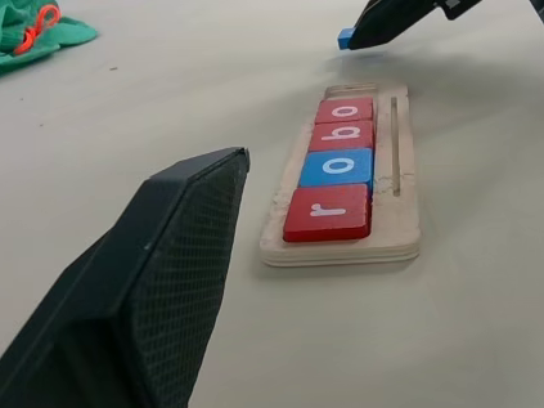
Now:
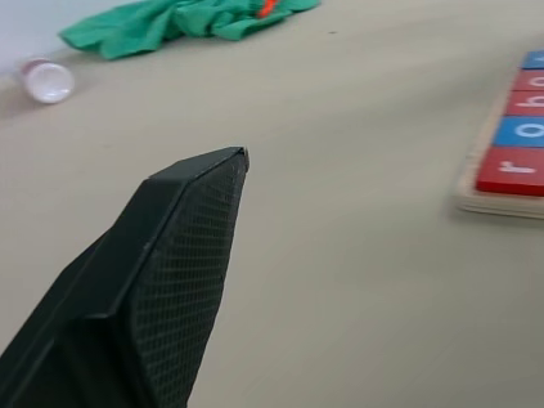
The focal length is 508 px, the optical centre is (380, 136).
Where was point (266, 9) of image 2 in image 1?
[26, 44]
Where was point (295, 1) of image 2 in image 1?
[64, 34]
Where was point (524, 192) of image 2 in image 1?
[336, 236]
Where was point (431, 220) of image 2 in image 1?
[237, 283]
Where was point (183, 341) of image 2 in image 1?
on the gripper
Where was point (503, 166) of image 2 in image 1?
[312, 210]
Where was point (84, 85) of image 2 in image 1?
out of view
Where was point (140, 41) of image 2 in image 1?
out of view
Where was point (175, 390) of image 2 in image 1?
on the gripper
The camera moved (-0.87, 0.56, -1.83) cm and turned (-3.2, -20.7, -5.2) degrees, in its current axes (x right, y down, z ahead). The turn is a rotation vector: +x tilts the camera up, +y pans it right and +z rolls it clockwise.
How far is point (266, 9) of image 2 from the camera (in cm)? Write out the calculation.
Same point in image 1: (26, 44)
Lens distortion: too large to triangulate
Depth by eye ≈ 59.7 cm
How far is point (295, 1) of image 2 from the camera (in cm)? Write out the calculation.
Same point in image 1: (64, 34)
Lens distortion: small
Corrected for the turn = (64, 34) rotated by (3.2, 20.7, 5.2) degrees = (287, 2)
Parallax in x = 287 - 295 = -8 px, too small to triangulate
Depth by eye ≈ 62.3 cm
